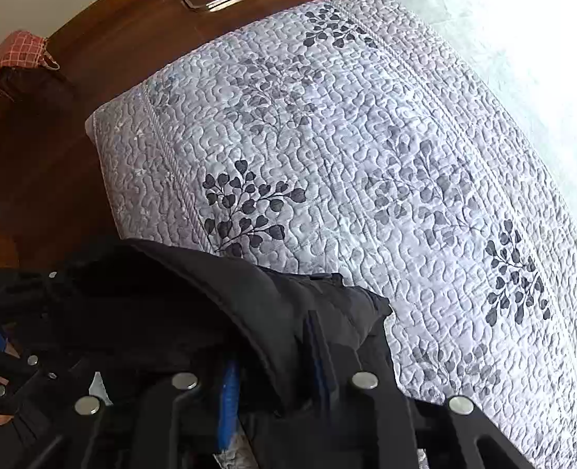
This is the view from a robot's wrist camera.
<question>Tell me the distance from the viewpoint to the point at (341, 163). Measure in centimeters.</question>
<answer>Estimated at 50.0 centimeters.</answer>
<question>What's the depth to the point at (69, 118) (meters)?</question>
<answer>That's 1.306 meters.</answer>
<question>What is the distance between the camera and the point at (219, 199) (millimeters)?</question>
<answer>Looks like 504 millimeters.</answer>
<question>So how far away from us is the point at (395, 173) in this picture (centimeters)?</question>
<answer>I'd say 49.4 centimeters.</answer>
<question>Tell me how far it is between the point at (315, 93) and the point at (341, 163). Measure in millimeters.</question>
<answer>About 155 millimeters, straight-line.</answer>
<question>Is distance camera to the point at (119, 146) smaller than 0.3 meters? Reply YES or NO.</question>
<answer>NO</answer>
